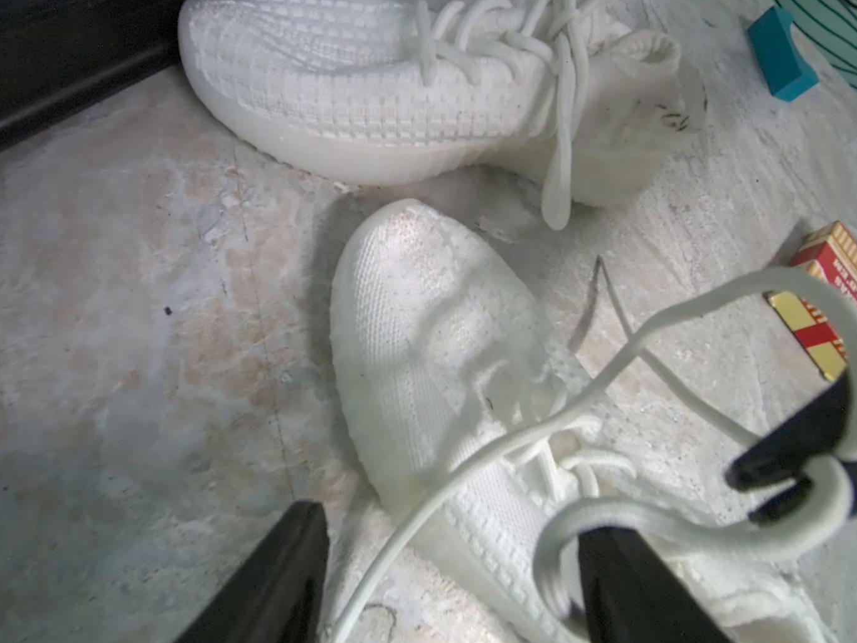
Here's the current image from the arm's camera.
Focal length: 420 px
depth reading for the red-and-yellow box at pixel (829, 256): 290 mm
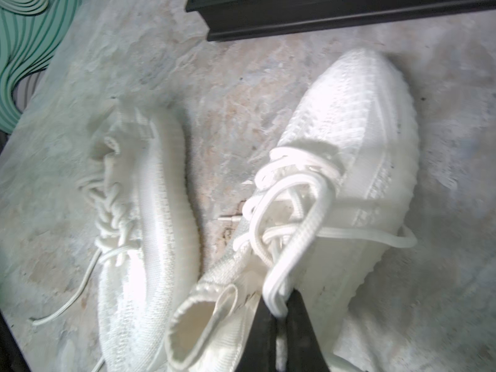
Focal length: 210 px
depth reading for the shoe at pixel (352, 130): 129 mm
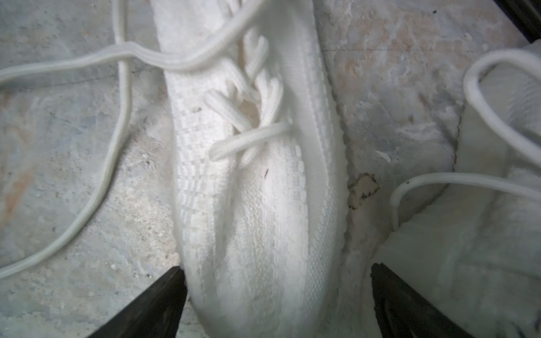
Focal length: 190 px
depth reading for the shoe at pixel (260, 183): 85 mm
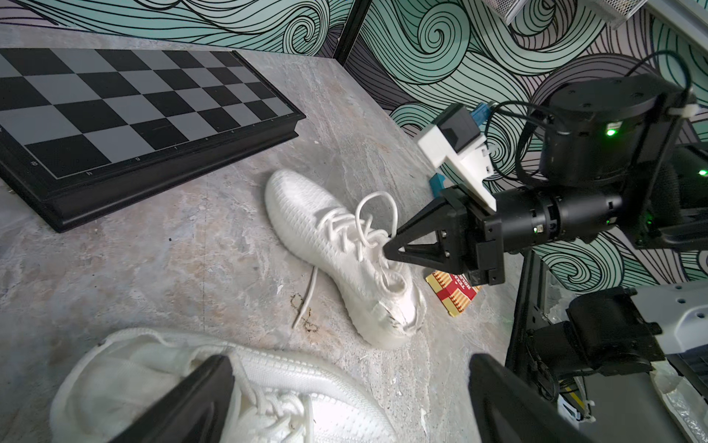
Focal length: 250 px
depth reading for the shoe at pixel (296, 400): 182 mm
